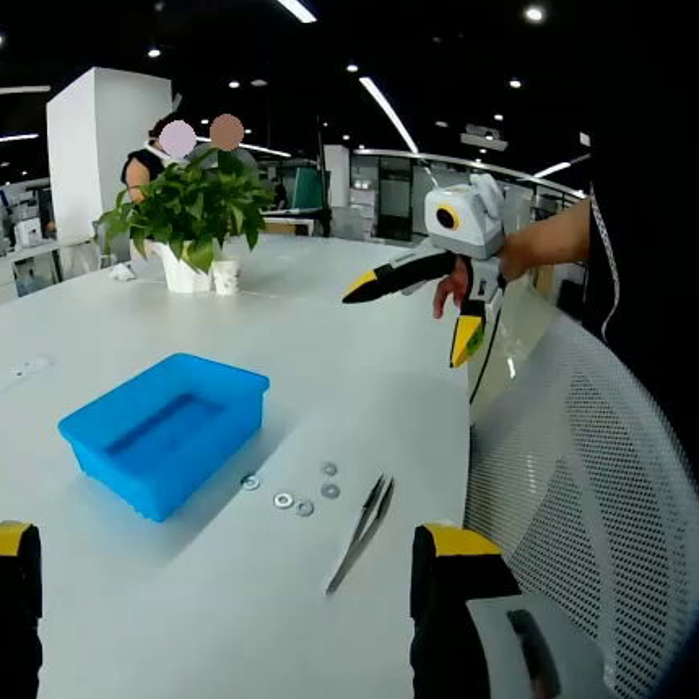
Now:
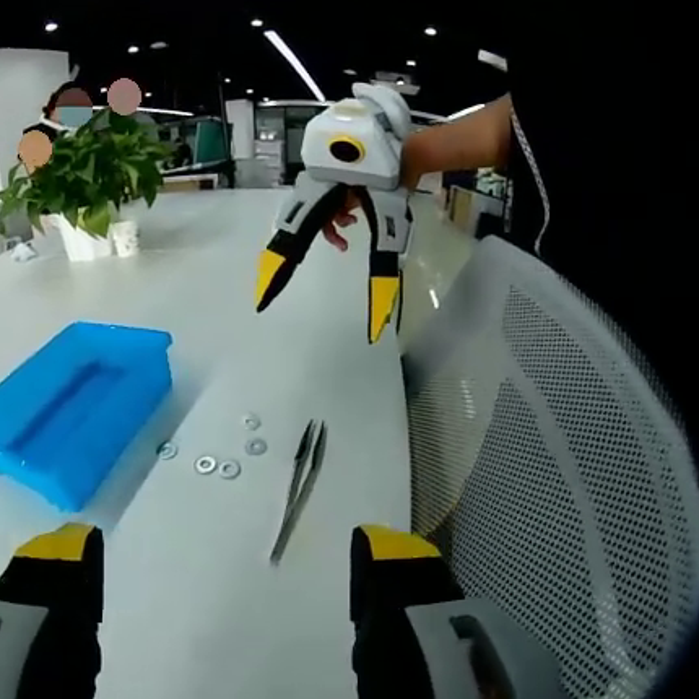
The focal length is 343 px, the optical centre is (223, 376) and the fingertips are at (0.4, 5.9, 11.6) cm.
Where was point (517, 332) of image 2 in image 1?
[576, 412]
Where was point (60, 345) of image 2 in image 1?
[163, 371]
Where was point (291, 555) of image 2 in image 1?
[346, 590]
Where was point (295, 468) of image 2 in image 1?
[361, 515]
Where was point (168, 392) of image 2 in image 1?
[257, 430]
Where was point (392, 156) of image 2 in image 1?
[484, 228]
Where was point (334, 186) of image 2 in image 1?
[440, 252]
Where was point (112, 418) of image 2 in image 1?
[209, 446]
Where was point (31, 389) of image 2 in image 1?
[131, 405]
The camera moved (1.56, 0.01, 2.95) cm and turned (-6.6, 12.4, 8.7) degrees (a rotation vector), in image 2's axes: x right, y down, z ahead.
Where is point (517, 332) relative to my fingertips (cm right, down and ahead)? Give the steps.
Match in image 1: (576, 412)
Lens distortion: too large to triangulate
Depth ≈ 19.7 cm
Right of the camera ≈ 23.5 cm
Down from the camera ≈ -3.5 cm
From the fingertips = (right, down, depth) − fingertips = (23.5, -3.5, 19.7) − (0.4, 5.9, 11.6) = (23.1, -9.4, 8.1) cm
Would the fingertips close on that exact spot? no
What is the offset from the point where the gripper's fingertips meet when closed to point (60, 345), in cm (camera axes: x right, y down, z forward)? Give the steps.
Match in image 1: (163, 371)
Lens distortion: too large to triangulate
Depth ≈ 30.9 cm
Right of the camera ≈ -16.0 cm
Down from the camera ≈ -3.0 cm
From the fingertips = (right, down, depth) − fingertips = (-16.0, -3.0, 30.9) − (0.4, 5.9, 11.6) = (-16.4, -8.9, 19.3) cm
Would the fingertips close on that exact spot? no
